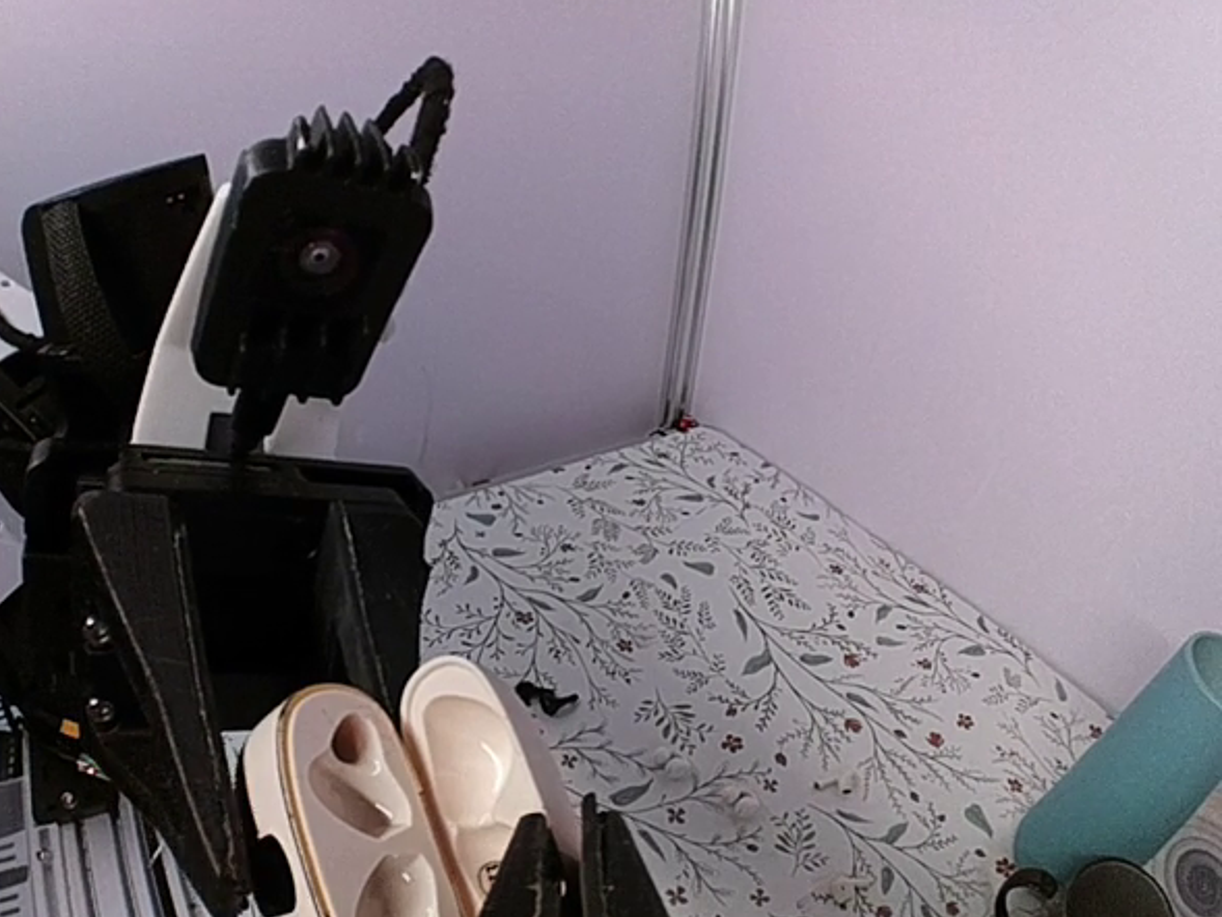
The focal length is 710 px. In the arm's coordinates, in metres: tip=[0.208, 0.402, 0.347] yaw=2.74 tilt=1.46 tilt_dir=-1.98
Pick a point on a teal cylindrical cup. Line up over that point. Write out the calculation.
Teal cylindrical cup: pixel (1131, 783)
Spot straight below the gripper: (569, 838)
Offset right in the picture ≈ 0.345 m
Offset up in the picture ≈ 0.102 m
Picture right, in the arm's axes = (cos(yaw), sin(yaw)) = (cos(2.74), sin(2.74)) = (-0.920, 0.391)
Picture up, in the arm's axes = (-sin(yaw), cos(yaw)) = (-0.391, -0.920)
Move = offset right × picture right + offset up × picture up = 0.345 × (-0.920, 0.391) + 0.102 × (-0.391, -0.920) = (-0.357, 0.041) m
Target = tip + move = (0.208, 0.402) + (-0.357, 0.041) = (-0.149, 0.443) m
Length of the move = √((-0.357)² + 0.041²) = 0.359 m
Already lined up (within 0.02 m)? 0.359 ≥ 0.02, so no
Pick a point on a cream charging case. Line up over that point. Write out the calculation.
Cream charging case: pixel (389, 832)
Spot straight below the gripper: (569, 838)
Offset right in the picture ≈ -0.027 m
Offset up in the picture ≈ -0.001 m
Picture right, in the arm's axes = (cos(yaw), sin(yaw)) = (cos(2.74), sin(2.74)) = (-0.920, 0.391)
Picture up, in the arm's axes = (-sin(yaw), cos(yaw)) = (-0.391, -0.920)
Move = offset right × picture right + offset up × picture up = -0.027 × (-0.920, 0.391) + (-0.001) × (-0.391, -0.920) = (0.025, -0.010) m
Target = tip + move = (0.208, 0.402) + (0.025, -0.010) = (0.233, 0.392) m
Length of the move = √(0.025² + (-0.010)²) = 0.027 m
Already lined up (within 0.02 m)? 0.027 ≥ 0.02, so no
